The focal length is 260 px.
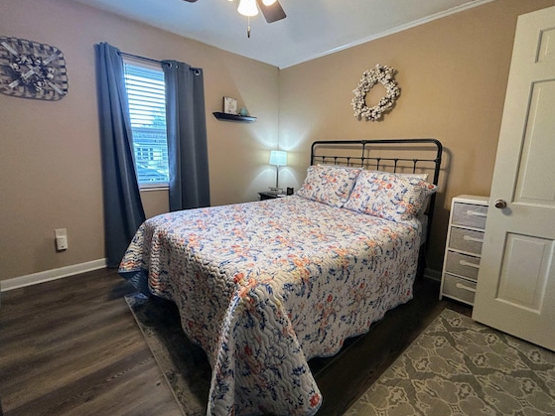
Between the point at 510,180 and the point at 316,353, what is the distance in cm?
166

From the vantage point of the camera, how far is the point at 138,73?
8.92 feet

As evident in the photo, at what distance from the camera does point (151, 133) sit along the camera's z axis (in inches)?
114

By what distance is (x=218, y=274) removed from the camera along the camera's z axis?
1.22 m

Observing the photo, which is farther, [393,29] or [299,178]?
[299,178]

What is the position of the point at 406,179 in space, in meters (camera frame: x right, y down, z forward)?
(1.09, -0.25, 2.18)

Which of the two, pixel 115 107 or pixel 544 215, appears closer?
pixel 544 215

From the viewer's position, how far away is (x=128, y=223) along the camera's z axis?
276 centimetres

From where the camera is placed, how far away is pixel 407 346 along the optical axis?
168 cm

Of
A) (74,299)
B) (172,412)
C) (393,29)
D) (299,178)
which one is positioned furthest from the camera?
(299,178)

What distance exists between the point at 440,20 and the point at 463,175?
1.42m

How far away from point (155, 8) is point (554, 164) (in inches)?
129

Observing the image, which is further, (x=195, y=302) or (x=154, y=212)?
(x=154, y=212)

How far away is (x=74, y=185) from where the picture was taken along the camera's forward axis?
2485 mm

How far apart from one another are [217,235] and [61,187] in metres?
1.85

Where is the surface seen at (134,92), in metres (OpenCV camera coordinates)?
(-1.49, -1.21, 2.72)

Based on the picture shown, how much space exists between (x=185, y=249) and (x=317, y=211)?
1213 millimetres

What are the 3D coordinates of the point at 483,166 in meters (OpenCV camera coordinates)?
(1.77, -0.36, 2.19)

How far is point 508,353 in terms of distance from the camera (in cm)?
163

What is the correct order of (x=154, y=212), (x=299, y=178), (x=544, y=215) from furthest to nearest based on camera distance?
(x=299, y=178) > (x=154, y=212) > (x=544, y=215)

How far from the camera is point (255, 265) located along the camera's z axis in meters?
1.21

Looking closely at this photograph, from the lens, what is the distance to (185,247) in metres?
1.49

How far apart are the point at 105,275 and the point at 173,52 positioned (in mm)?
2453
